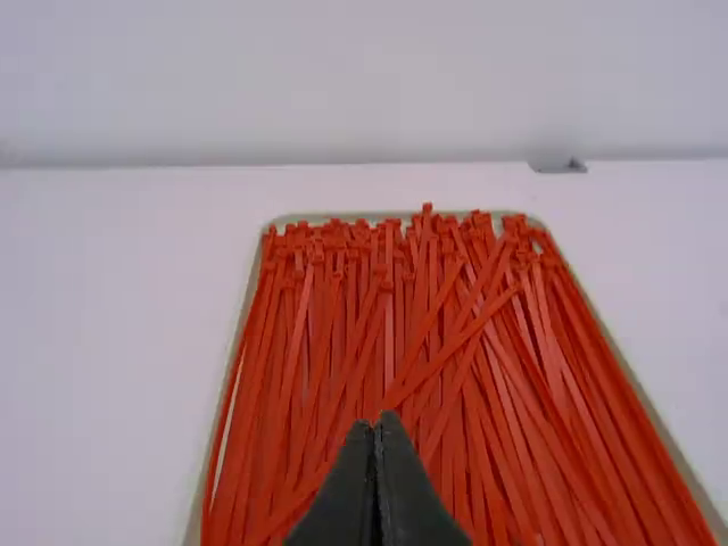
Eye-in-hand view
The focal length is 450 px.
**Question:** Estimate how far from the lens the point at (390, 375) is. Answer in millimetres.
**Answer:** About 274 millimetres.

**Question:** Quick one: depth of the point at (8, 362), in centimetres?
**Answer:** 29.5 centimetres or so.

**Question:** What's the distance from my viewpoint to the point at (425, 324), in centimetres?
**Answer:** I'd say 30.0 centimetres.

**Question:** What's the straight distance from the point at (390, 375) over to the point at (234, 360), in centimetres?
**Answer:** 10.3 centimetres or so.

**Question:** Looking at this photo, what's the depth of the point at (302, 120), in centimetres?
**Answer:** I'd estimate 51.7 centimetres.

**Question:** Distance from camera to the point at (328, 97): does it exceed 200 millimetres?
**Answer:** Yes

